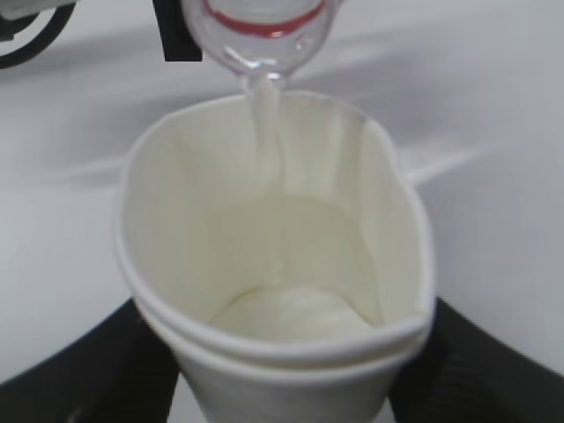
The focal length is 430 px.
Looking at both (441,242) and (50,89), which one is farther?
(50,89)

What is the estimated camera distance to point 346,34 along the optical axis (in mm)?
367

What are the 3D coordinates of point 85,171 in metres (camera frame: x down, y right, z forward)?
(-0.015, -0.121, 0.265)

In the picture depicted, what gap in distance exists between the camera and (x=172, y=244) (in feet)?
0.393

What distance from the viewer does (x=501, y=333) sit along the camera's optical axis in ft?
0.561

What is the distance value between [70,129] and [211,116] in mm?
220

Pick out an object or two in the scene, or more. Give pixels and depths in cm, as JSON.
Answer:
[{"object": "cup", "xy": [273, 265], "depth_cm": 15.9}]

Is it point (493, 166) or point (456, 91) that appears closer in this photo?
point (493, 166)

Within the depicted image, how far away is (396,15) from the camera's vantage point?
385 millimetres

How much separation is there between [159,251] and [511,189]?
0.189 meters

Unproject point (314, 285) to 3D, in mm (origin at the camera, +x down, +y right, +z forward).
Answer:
(34, 11, 163)

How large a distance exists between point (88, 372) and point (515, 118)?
0.893 feet

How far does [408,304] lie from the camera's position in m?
0.093

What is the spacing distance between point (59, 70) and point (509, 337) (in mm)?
374

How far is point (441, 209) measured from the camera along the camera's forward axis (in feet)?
0.720

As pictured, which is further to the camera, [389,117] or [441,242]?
[389,117]

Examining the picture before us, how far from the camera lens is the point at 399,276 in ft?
0.345

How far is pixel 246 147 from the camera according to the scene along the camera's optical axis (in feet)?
0.423
